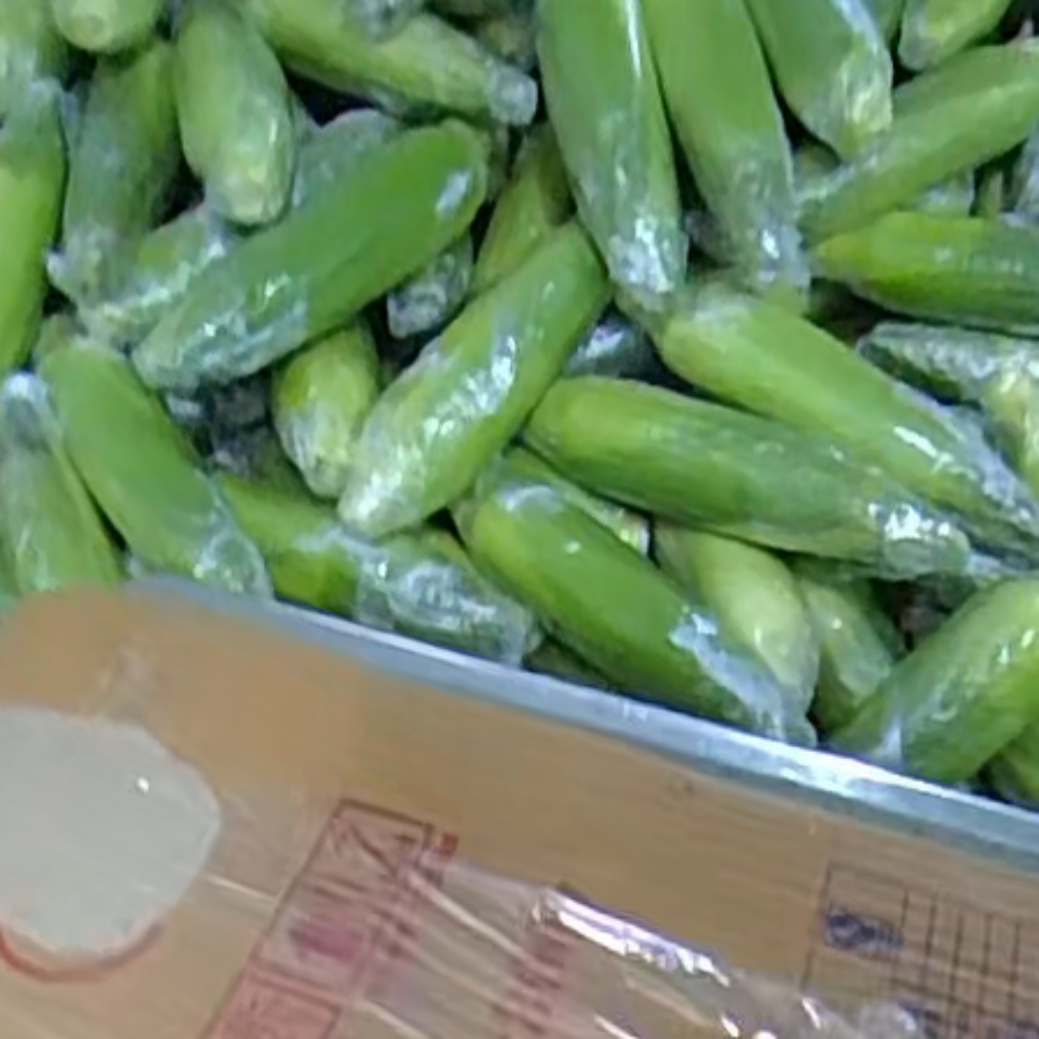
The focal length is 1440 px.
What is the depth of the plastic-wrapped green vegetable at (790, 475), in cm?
70.2
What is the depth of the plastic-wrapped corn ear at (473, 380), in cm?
69.7
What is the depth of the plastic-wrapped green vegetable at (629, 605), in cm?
67.3
